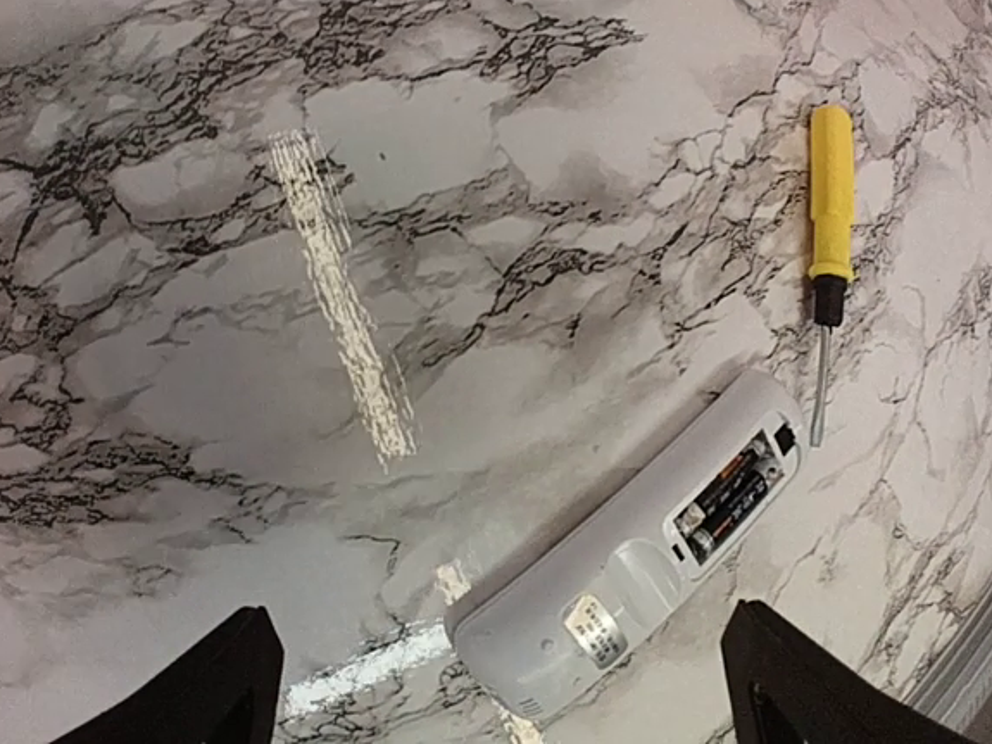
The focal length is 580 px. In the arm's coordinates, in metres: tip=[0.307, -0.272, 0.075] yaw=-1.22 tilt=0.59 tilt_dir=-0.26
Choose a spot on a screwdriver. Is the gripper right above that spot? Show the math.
Screwdriver: pixel (832, 126)
Where the gripper would land: (414, 542)
Error right in the picture ≈ 0.176 m
Error up in the picture ≈ 0.149 m
Picture right, in the arm's axes = (cos(yaw), sin(yaw)) = (cos(-1.22), sin(-1.22)) = (0.344, -0.939)
Picture up, in the arm's axes = (-sin(yaw), cos(yaw)) = (0.939, 0.344)
Move = error right × picture right + error up × picture up = 0.176 × (0.344, -0.939) + 0.149 × (0.939, 0.344) = (0.200, -0.114) m
New position = tip + move = (0.307, -0.272) + (0.200, -0.114) = (0.507, -0.386) m
Distance to move = √(0.200² + (-0.114)²) = 0.230 m
Lined up (within 0.02 m)? 0.230 ≥ 0.02, so no
